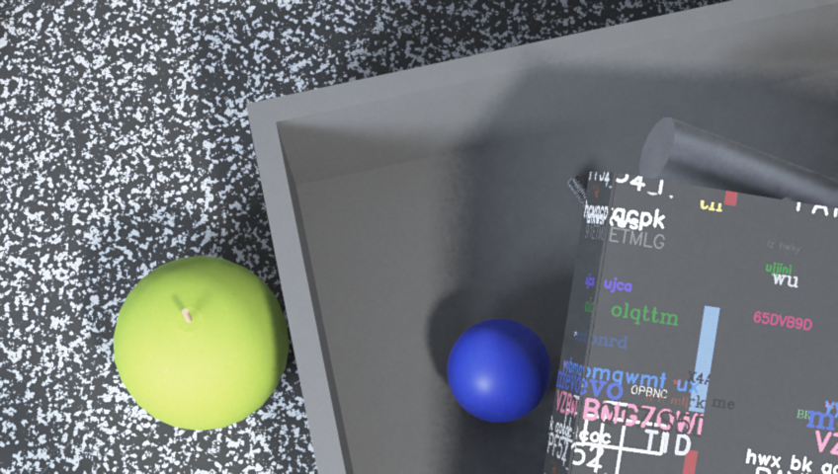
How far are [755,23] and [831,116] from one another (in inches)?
3.09

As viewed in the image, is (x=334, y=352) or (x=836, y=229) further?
(x=334, y=352)

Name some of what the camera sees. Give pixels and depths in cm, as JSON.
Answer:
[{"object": "ball", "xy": [499, 370], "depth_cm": 93.0}]

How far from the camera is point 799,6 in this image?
0.938 m

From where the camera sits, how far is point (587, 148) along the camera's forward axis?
3.283 ft

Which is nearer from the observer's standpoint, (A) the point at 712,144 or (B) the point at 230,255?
(A) the point at 712,144

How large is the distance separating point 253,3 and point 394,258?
0.134 m

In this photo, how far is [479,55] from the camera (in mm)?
939

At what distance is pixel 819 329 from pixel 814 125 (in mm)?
173

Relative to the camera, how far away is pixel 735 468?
0.841 m

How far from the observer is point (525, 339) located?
938mm

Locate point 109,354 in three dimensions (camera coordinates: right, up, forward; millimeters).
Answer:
(-128, -48, 987)

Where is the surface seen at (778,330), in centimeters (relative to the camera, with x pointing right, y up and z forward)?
(12.7, -3.3, 84.3)

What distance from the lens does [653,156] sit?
36.27 inches

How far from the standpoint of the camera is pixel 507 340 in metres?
0.934

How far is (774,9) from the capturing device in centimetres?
93.8

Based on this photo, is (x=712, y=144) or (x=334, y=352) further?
(x=334, y=352)

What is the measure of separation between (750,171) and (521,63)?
9.9 centimetres
